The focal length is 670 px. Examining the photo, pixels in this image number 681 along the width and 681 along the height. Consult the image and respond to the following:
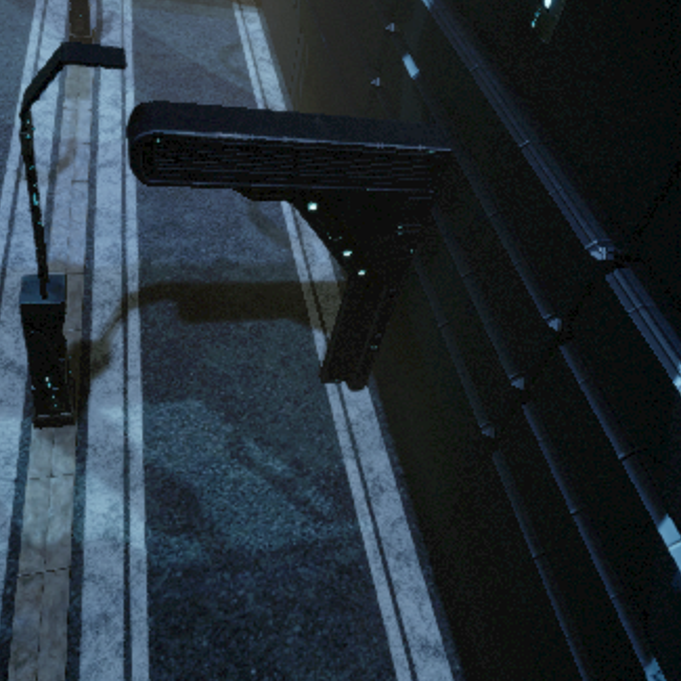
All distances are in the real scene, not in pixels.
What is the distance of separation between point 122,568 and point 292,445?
8.97ft

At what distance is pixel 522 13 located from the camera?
6574mm

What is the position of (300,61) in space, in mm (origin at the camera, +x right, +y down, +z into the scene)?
(-928, -6748, 15725)

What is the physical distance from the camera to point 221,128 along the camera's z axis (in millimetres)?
7148

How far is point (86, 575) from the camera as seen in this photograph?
9121 mm

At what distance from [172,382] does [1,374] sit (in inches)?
91.8

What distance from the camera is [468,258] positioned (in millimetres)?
7699

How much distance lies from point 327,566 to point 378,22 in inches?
318

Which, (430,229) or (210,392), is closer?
(430,229)

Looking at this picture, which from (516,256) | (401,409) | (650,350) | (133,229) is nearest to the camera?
(650,350)

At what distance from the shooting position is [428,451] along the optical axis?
9.70 metres

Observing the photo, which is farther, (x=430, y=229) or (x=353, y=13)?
(x=353, y=13)

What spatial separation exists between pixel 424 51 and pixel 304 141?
2.51 meters

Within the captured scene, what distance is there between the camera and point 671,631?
5.01 meters

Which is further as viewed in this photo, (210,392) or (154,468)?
(210,392)

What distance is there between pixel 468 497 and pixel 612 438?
11.7 ft

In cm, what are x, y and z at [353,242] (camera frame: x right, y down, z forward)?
(20, -136, 901)

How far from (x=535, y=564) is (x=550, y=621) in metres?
0.50

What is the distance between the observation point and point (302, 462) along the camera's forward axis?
10.5m

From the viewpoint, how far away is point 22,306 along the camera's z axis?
836 centimetres

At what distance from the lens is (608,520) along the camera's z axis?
5607mm

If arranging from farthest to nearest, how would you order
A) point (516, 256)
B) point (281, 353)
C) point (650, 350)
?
point (281, 353)
point (516, 256)
point (650, 350)

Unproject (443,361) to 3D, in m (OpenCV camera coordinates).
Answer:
(1.34, 0.24, 8.55)
